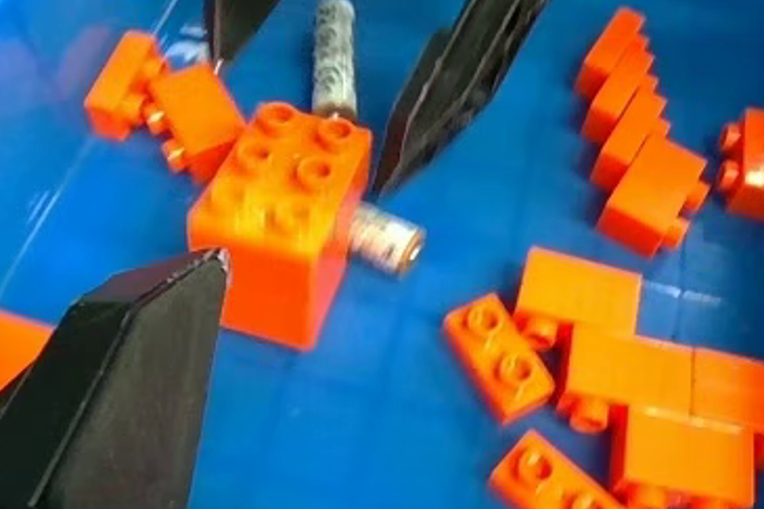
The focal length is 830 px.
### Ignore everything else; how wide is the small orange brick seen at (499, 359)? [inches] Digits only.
0.6

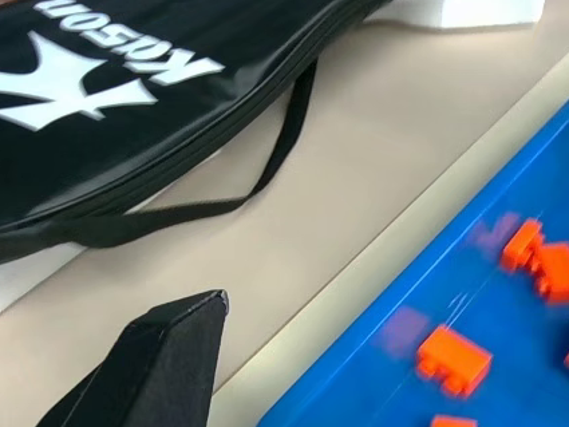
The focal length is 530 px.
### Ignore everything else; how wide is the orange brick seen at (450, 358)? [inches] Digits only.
1.2

